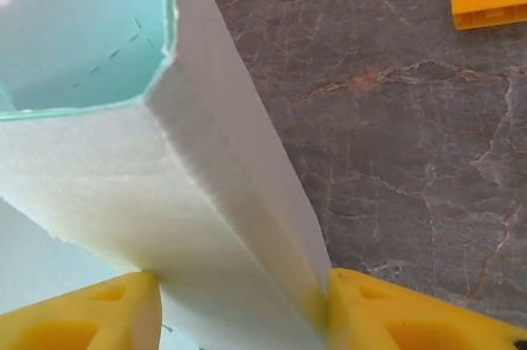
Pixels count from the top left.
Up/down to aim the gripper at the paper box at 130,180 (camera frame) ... up
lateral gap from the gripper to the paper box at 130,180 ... 16 mm left
